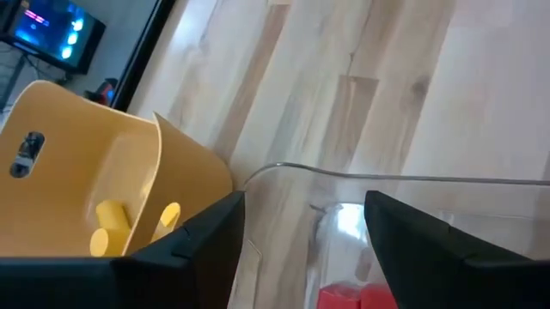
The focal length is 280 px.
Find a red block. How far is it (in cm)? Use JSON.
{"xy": [340, 294], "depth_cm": 22.2}
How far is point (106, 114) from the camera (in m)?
0.381
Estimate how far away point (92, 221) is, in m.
0.385
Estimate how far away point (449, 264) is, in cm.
5.9
